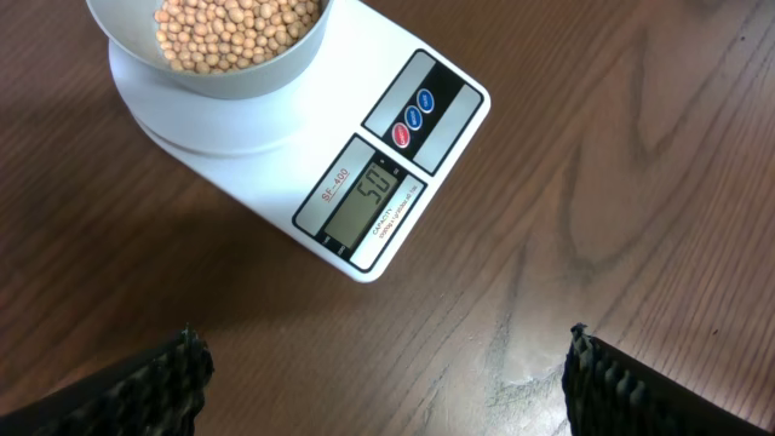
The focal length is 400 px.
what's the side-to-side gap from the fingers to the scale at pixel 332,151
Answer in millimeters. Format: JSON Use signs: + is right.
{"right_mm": -35}

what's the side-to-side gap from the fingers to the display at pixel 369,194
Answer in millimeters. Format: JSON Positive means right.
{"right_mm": -12}

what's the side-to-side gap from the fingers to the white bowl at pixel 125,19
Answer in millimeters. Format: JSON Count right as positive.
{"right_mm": -128}

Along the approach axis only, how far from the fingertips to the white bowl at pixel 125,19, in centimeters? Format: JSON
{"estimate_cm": 14.1}

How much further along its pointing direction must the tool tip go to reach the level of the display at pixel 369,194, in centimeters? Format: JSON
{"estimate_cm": 14.9}

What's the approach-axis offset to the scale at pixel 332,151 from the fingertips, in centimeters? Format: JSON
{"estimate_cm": 15.9}

